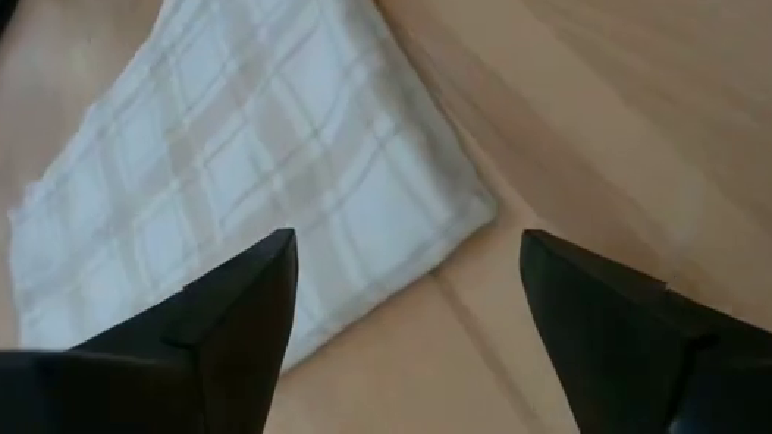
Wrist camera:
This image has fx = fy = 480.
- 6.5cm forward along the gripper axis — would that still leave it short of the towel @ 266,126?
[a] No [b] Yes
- b
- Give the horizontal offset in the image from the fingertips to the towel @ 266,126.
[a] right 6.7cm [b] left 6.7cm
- b
